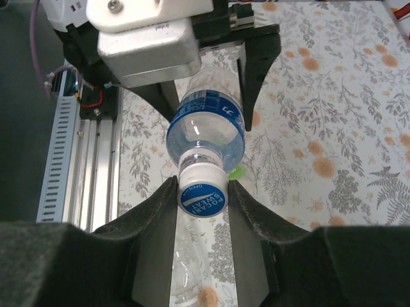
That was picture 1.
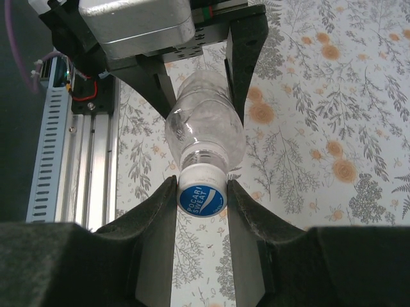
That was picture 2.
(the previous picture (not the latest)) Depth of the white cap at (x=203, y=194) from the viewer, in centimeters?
13.9 cm

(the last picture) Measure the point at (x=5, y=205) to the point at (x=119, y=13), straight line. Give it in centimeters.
41.1 cm

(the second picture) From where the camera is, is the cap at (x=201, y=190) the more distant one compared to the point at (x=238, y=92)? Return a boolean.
False

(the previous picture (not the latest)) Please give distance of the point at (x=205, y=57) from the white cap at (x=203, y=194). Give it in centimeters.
50.3 cm

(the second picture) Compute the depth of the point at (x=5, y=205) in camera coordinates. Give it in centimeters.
37.5 cm

